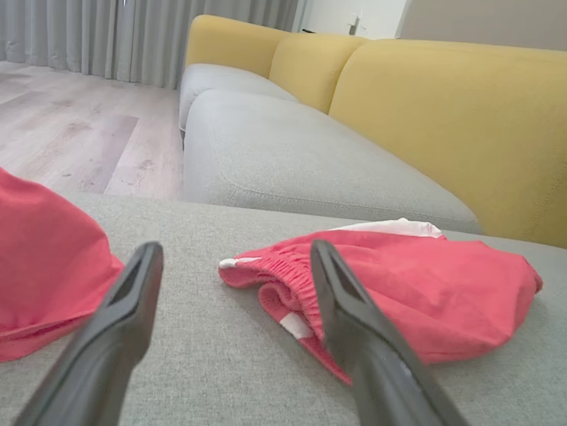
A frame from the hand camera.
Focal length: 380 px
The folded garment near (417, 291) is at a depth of 0.9 ft.
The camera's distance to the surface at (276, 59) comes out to 8.5 ft.
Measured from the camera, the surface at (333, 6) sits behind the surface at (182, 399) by 8.1 ft.
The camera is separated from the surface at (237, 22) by 8.7 ft.
